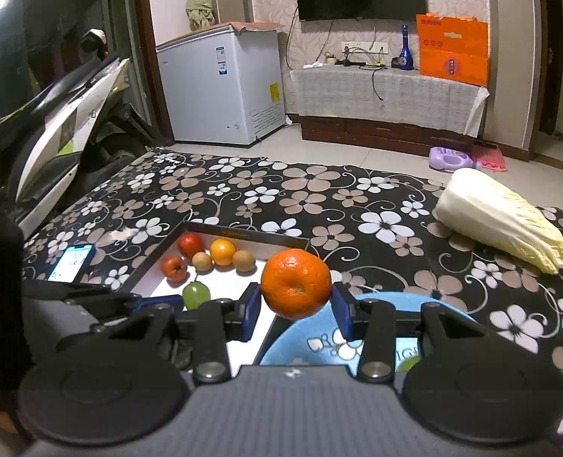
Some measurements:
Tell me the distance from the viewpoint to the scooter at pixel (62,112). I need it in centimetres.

79.7 centimetres

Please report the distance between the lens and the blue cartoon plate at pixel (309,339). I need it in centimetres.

22.4 centimetres

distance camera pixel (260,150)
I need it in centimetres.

184.1 centimetres

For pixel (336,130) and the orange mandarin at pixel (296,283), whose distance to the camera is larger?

pixel (336,130)

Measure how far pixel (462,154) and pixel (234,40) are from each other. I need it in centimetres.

153.7 centimetres

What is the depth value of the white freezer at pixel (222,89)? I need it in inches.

67.1 inches

